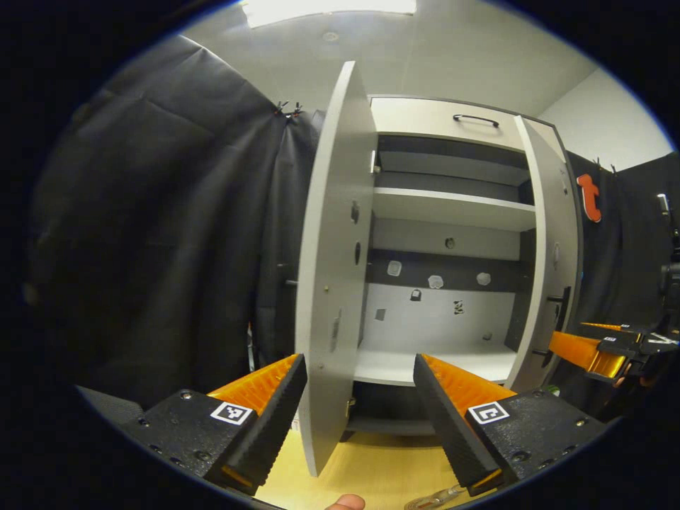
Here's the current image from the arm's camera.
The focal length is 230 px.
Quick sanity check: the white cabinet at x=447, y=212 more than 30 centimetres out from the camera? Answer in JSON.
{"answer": true}
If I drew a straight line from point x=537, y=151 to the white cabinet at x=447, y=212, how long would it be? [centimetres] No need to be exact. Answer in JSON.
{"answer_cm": 31}
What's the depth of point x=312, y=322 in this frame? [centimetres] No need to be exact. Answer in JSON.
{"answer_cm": 17}
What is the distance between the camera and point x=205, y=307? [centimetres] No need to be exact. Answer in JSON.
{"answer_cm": 55}
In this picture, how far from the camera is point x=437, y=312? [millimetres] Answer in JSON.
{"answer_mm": 627}
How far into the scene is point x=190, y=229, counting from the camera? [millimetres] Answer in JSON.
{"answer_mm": 487}
